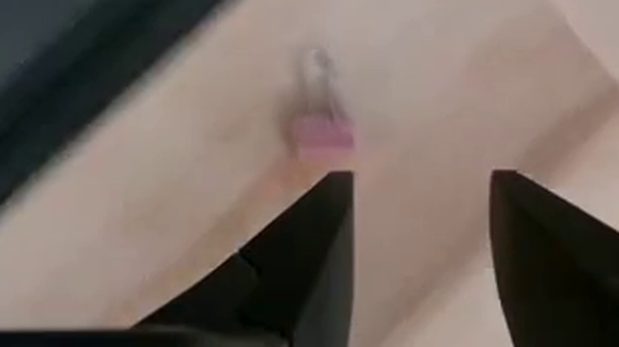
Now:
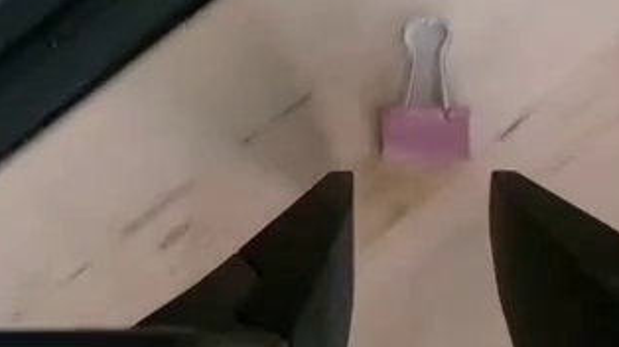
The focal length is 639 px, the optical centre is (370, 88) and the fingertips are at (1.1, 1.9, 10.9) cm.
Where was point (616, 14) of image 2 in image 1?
[456, 40]
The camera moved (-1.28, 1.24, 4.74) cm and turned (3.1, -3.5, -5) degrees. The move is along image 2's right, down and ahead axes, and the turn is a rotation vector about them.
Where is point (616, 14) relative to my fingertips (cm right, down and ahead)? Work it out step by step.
Match in image 1: (456, 40)
Lens distortion: small
With the camera's turn undone = (456, 40) rotated by (-3.1, 3.5, 5) degrees = (498, 84)
Disparity in x = 498 - 616 = -118 px
Pixels from centre = 498 - 370 = 128 px
Depth = (focal length * move right - pixels from centre * move ahead) / disparity = (639 * (-1.28) - 128 * 4.74) / (-118) = (-817.92 - 606.72) / (-118) = -1424.64 / (-118) = 12.1 cm
Right of the camera = (x - centre x) * depth / focal length = (616 - 370) * 12.1 / 639 = 4.7 cm
Down from the camera = (y - centre y) * depth / focal length = (14 - 88) * 12.1 / 639 = -1.4 cm
From the fingertips = (right, down, depth) - fingertips = (4.7, -1.4, 12.1) - (1.1, 1.9, 10.9) = (3.6, -3.3, 1.2) cm
Between the fingers? no
